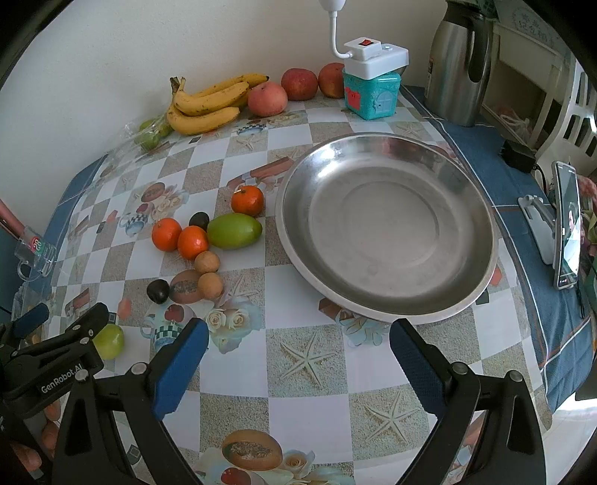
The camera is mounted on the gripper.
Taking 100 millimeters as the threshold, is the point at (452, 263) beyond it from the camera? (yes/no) yes
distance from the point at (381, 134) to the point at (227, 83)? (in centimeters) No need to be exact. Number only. 33
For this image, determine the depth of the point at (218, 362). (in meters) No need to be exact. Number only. 0.19
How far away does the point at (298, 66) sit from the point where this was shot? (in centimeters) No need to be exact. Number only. 38
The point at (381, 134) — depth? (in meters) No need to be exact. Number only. 0.25
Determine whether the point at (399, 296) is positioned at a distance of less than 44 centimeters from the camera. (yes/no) yes
